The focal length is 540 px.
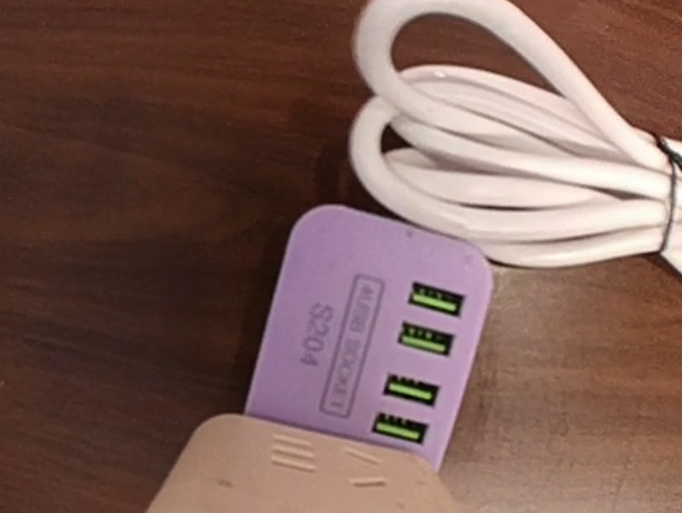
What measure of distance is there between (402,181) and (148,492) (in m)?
0.120

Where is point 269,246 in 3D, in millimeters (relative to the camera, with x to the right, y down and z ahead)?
(-20, -3, 154)

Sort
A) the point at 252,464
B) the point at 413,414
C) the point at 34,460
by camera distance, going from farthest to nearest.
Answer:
the point at 34,460, the point at 413,414, the point at 252,464

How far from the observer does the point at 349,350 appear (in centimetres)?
11.9

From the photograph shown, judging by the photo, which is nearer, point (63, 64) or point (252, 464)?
point (252, 464)

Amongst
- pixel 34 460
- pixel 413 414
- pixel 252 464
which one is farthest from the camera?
pixel 34 460

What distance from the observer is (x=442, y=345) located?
120 mm

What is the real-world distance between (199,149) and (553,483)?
0.150 m

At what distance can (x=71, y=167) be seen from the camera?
0.155 meters

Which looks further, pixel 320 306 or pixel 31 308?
pixel 31 308

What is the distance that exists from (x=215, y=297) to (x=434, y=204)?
0.070m

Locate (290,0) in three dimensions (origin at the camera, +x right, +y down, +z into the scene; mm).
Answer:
(-15, -81, 159)

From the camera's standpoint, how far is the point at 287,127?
15.6 centimetres

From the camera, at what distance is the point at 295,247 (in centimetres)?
12.1

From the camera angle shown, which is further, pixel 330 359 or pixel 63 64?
pixel 63 64

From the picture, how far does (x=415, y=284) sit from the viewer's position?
0.396 feet

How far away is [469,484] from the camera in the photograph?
0.494ft

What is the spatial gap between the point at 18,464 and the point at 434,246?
151 mm

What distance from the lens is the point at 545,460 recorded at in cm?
15.1

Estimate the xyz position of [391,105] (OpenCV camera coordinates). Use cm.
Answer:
(1.2, -3.6, 12.6)

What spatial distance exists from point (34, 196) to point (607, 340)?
0.188 metres

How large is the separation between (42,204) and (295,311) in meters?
0.097

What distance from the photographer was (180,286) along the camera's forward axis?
0.153 m
